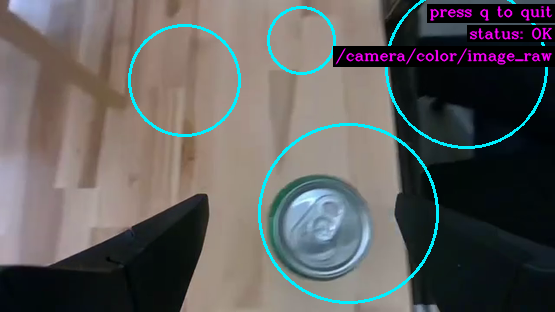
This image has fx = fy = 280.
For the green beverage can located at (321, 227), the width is 6.0 centimeters.
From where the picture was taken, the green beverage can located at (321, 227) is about 16.2 centimeters away.
